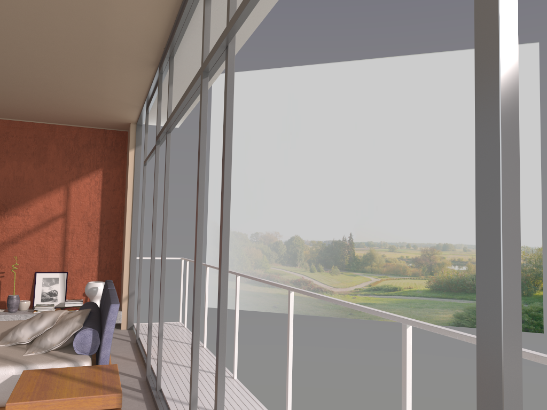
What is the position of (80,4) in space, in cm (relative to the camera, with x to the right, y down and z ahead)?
(-146, -152, 358)

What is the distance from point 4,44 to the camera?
172 inches

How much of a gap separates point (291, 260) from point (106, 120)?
17495 millimetres

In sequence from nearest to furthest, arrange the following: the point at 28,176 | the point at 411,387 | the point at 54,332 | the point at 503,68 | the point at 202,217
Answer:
the point at 503,68
the point at 411,387
the point at 202,217
the point at 54,332
the point at 28,176

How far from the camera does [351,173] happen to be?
23.2m

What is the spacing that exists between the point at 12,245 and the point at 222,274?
6175 millimetres

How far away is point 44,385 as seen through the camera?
267 cm

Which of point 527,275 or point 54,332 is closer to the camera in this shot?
point 54,332

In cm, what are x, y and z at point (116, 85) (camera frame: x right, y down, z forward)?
(-183, -139, 552)

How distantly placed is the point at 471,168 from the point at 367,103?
5.77m

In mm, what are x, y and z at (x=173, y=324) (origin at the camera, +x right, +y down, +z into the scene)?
(-1526, 1829, 7256)

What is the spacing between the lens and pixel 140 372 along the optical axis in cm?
494

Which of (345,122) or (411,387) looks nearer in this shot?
(411,387)

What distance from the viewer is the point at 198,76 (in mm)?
2842

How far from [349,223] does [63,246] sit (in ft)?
56.3

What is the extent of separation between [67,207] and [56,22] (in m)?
4.17

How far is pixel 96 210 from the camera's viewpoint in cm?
764

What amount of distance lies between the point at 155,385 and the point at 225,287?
101 inches

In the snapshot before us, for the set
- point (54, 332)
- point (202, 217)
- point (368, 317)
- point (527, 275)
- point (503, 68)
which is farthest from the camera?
point (368, 317)

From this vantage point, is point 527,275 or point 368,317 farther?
point 368,317

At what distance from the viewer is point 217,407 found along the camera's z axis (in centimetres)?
222

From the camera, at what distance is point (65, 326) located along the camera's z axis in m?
3.52

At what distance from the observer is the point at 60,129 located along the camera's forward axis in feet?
24.7
